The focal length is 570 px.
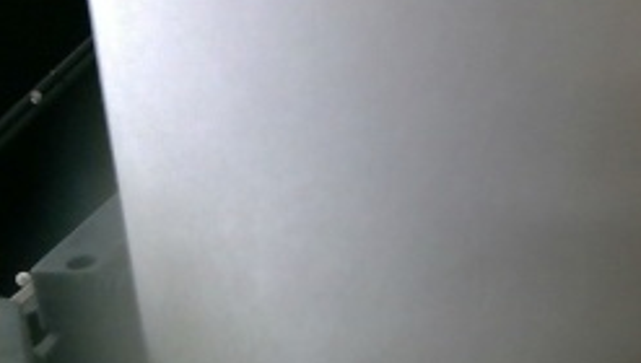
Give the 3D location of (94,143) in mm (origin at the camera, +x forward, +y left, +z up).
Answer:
(1246, 473, 82)

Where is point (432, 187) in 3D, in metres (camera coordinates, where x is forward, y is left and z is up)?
(0.046, -0.009, -0.001)

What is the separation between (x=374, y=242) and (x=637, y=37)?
27 mm

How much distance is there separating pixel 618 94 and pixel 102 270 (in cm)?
6.0

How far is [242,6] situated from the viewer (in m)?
0.045

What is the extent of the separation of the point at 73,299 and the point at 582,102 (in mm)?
61

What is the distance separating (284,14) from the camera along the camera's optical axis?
0.145ft

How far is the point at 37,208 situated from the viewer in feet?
3.907

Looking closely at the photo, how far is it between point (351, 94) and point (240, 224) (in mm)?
17

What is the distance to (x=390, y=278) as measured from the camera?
0.050 m

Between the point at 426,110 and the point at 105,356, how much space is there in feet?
0.177

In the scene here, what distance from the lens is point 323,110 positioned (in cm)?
4.6

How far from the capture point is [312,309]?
54mm

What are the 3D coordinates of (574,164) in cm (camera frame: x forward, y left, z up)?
(4.4, -2.1, 0.1)

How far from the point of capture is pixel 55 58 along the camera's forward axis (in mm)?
1198

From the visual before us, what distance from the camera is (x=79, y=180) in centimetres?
123.3

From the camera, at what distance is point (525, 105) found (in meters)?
0.043
